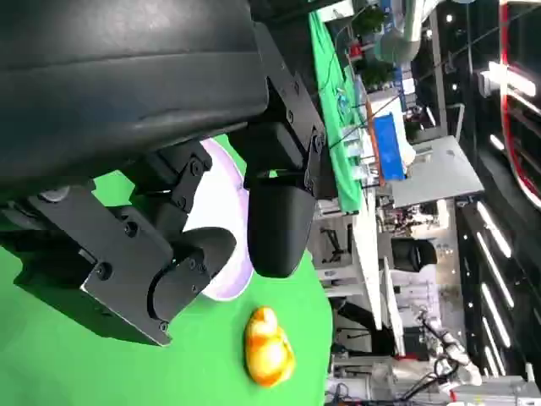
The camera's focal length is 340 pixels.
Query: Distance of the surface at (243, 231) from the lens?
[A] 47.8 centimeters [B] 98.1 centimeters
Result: [A]
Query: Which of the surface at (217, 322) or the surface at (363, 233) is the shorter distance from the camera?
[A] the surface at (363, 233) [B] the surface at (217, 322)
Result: [B]
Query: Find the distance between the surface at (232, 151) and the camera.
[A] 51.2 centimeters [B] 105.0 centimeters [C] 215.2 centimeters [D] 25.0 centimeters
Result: [A]
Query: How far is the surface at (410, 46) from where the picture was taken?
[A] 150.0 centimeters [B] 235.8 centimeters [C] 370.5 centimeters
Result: [A]
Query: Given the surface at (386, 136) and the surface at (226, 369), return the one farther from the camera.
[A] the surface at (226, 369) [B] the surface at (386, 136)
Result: [B]
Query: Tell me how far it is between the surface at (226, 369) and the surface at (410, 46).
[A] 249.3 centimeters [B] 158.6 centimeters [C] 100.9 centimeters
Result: [B]
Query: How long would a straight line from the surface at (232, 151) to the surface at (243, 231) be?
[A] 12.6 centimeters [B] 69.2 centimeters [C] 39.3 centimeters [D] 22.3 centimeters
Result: [A]
